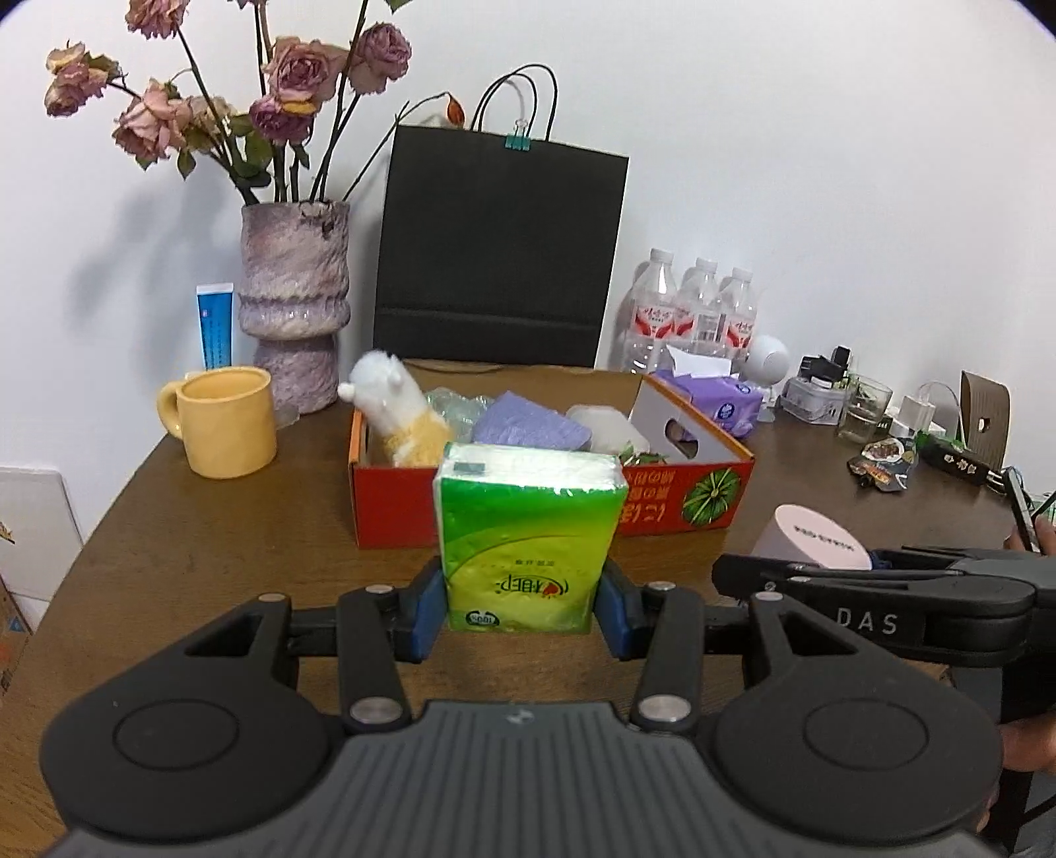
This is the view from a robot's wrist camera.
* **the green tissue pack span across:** 45 mm
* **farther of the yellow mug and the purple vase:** the purple vase
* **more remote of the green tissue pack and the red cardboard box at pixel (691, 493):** the red cardboard box
